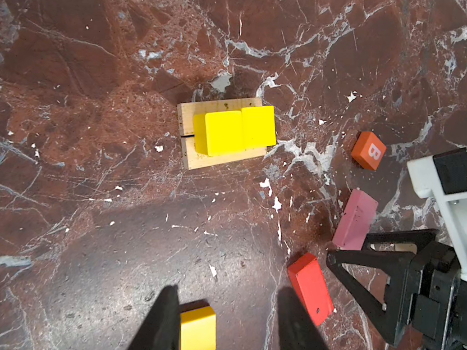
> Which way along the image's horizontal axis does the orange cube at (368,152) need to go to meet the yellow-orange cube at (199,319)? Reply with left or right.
left
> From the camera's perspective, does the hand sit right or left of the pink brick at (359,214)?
left
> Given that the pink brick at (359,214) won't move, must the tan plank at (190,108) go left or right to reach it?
right
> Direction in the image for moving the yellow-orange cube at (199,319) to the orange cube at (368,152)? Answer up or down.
up
